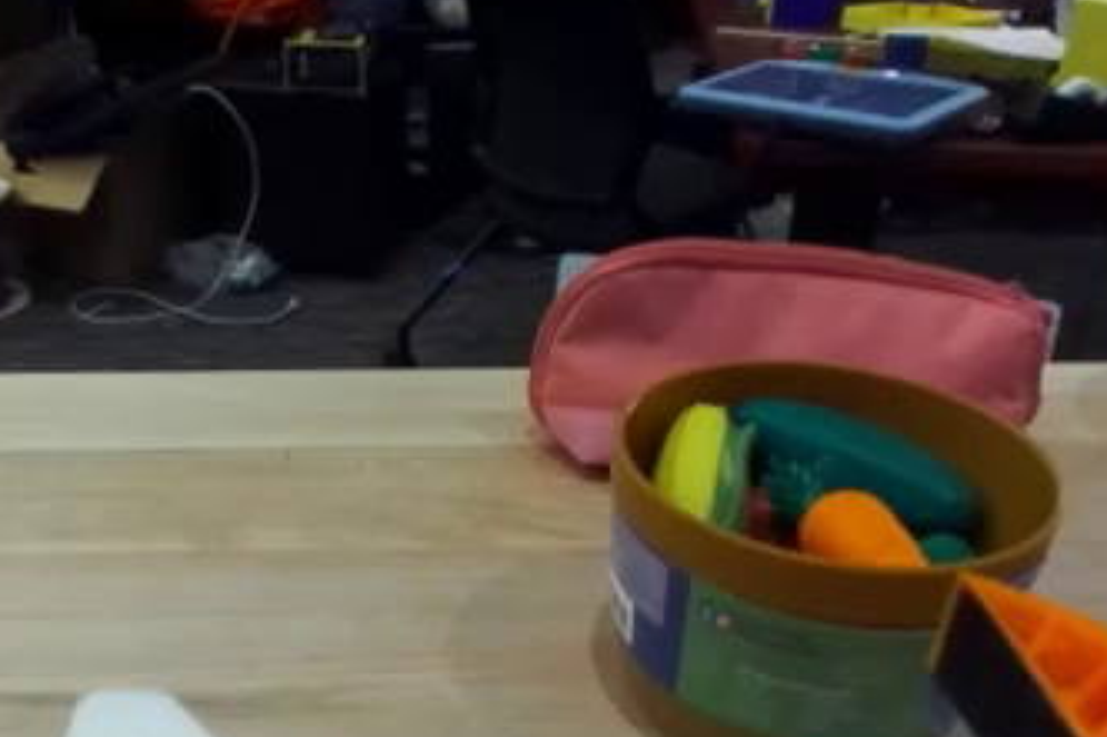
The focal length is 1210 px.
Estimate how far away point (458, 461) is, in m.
0.589
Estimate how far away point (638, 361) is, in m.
0.566
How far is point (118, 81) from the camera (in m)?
3.353
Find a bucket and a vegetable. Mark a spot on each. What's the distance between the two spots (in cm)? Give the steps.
Bucket: pixel (771, 655), depth ≈ 36.7 cm
Vegetable: pixel (851, 531), depth ≈ 37.4 cm
Gap in the image plane ≈ 4.6 cm
Depth gap = 37.4 − 36.7 = 0.7 cm
Distance = √(gap in the image plane² + depth gap²) = √(4.6² + 0.7²) = 4.7 cm
